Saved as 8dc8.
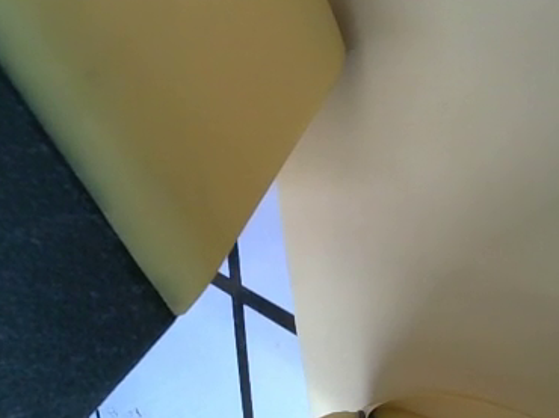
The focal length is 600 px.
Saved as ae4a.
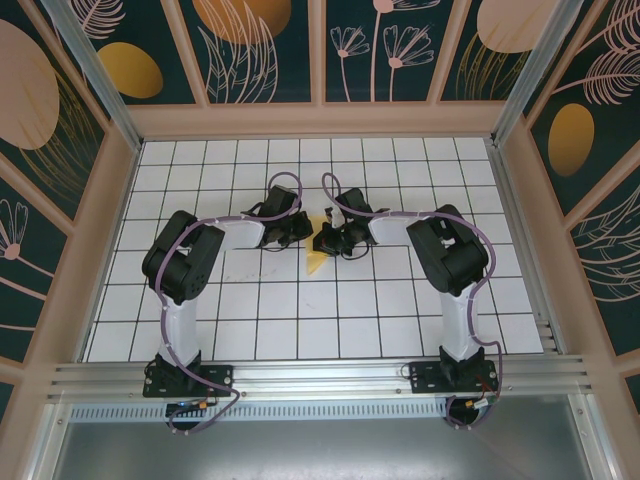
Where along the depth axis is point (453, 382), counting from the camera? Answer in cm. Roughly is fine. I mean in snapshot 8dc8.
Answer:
8 cm
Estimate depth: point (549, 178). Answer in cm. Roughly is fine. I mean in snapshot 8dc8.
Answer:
6 cm
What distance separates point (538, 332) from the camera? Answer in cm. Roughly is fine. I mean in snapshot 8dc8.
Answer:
6 cm
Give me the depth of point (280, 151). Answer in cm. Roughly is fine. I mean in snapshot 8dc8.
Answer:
7 cm
